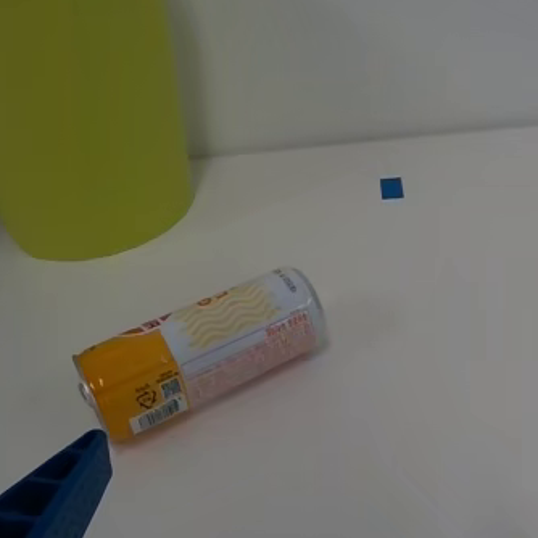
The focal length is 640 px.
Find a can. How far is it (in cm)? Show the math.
Position in the image: (160, 371)
Endpoints: (89, 402), (317, 301)
Size in the image = √((317 - 89)² + (402 - 301)²) = 249 px
Physical size ≈ 13.1 cm
Distance from the camera = focal length × physical size / size in the image = 640 × 13.1 / 249 = 33.7 cm
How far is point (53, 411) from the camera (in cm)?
36.6
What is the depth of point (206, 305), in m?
0.352
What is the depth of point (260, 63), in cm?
59.3
